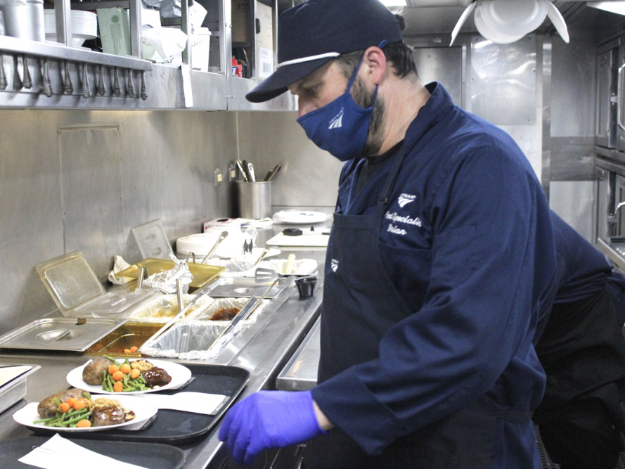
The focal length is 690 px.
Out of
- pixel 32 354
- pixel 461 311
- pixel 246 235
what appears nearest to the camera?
pixel 461 311

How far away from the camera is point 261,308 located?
246 centimetres

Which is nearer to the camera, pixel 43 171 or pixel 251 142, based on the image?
pixel 43 171

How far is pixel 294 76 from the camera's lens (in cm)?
125

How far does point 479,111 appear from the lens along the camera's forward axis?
522cm

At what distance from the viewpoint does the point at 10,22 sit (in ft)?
4.34

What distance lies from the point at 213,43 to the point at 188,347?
1.26 meters

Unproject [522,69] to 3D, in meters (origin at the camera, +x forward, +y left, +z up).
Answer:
(5.21, -1.57, 1.24)

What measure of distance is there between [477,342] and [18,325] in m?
1.68

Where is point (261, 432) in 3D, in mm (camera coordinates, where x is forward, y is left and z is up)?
(1119, 82, -320)

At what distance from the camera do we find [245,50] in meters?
3.22

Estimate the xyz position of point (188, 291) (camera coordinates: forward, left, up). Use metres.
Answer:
(2.71, 0.49, -0.22)

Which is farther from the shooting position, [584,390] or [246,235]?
[246,235]

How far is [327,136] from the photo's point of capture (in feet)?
4.27

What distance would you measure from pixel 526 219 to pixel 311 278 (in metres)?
1.69

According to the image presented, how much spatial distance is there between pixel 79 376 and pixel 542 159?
14.4 feet

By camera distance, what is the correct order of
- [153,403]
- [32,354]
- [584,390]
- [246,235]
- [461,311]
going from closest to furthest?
[461,311], [153,403], [32,354], [584,390], [246,235]

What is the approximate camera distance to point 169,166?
338cm

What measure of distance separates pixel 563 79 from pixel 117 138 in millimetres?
4049

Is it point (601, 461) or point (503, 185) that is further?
point (601, 461)

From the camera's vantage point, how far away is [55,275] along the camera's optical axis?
233cm

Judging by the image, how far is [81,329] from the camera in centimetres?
215

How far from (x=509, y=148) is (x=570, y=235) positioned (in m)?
1.22
